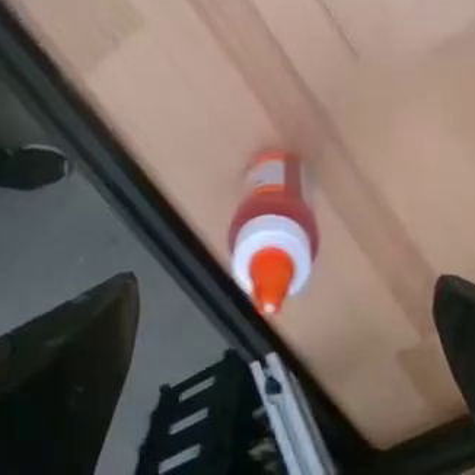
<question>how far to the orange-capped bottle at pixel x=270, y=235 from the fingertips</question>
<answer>Straight-line range from the fingertips to the orange-capped bottle at pixel x=270, y=235: 1.9 in.</answer>
